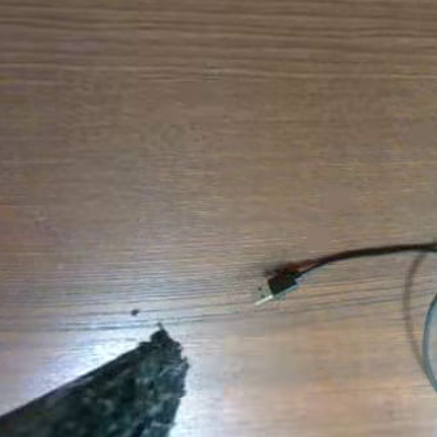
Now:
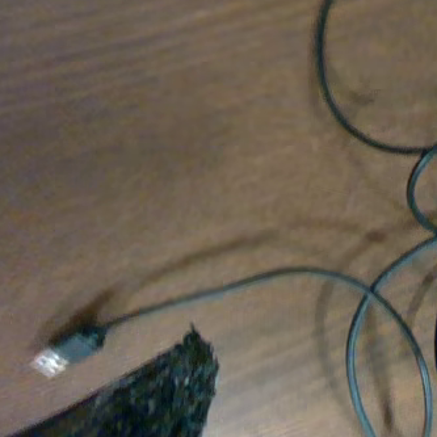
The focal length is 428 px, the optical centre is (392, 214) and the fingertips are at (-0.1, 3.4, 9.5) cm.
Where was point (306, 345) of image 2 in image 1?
[396, 292]
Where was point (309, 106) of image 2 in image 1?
out of view
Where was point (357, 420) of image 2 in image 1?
[421, 343]
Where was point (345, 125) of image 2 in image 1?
out of view
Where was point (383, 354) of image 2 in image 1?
out of view
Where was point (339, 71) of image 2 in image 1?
out of view
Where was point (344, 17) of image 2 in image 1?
out of view
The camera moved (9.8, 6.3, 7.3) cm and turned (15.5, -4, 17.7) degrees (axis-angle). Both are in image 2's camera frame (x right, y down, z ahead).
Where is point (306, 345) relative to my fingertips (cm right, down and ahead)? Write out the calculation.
Match in image 1: (396, 292)
Lens distortion: small
Without the rotation = (396, 292) rotated by (-15.5, 4, -17.7) degrees = (472, 410)
Parallax in x = 472 - 306 = 166 px
Pixels from centre = 472 - 392 = 80 px
Depth = (focal length * move right - pixels from centre * move ahead) / parallax = (428 * 9.8 - 80 * 7.3) / 166 = (4194.4 - 584) / 166 = 3610.4 / 166 = 21.7 cm
Right of the camera = (x - centre x) * depth / focal length = (306 - 392) * 21.7 / 428 = -4.4 cm
Down from the camera = (y - centre y) * depth / focal length = (345 - 214) * 21.7 / 428 = 6.6 cm
From the fingertips = (right, down, depth) - fingertips = (-4.4, 6.6, 21.7) - (-0.1, 3.4, 9.5) = (-4.3, 3.2, 12.2) cm
Would closing now pinch that exact spot? no
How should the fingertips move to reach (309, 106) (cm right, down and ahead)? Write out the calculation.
Match in image 1: out of view, so can't triangulate
Depth by eye ~ 21.0 cm
Right of the camera = (x - centre x) * depth / focal length = (309 - 392) * 21.0 / 428 = -4.1 cm
Down from the camera = (y - centre y) * depth / focal length = (106 - 214) * 21.0 / 428 = -5.3 cm
From the fingertips = (right, down, depth) - fingertips = (-4.1, -5.3, 21.0) - (-0.1, 3.4, 9.5) = (-4.0, -8.7, 11.5) cm
Would closing now pinch that exact spot? no
